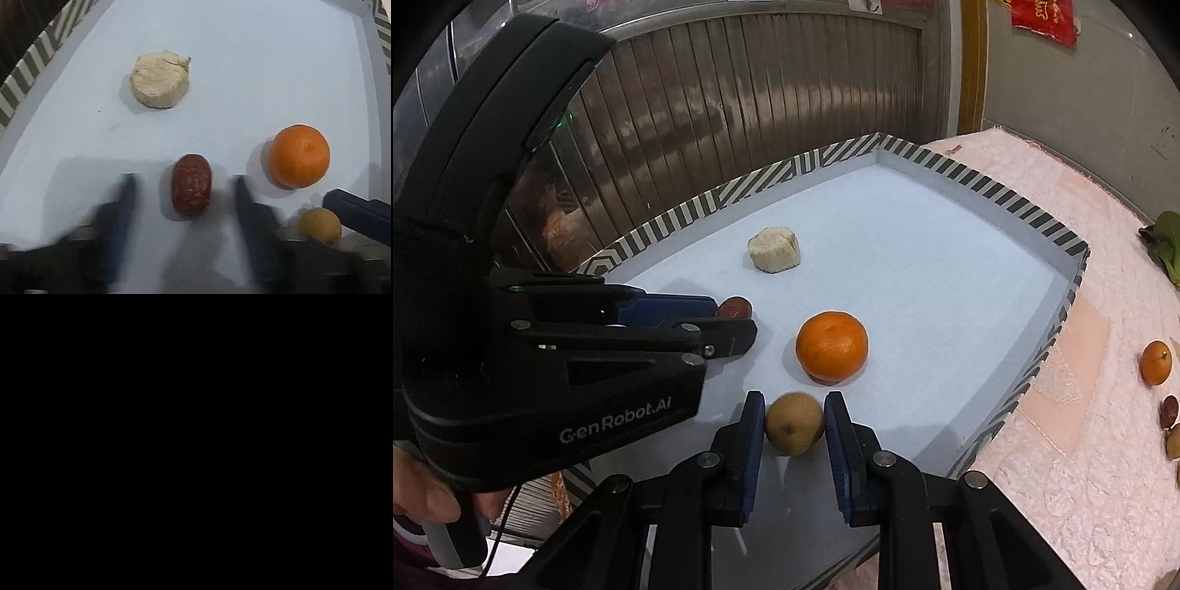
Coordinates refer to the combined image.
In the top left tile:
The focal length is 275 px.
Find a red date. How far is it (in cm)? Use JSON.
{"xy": [191, 191], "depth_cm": 11.6}
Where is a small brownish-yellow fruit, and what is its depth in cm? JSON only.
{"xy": [320, 225], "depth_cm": 11.0}
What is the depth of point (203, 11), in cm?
19.7
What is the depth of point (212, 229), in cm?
12.3
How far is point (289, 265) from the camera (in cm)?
6.5
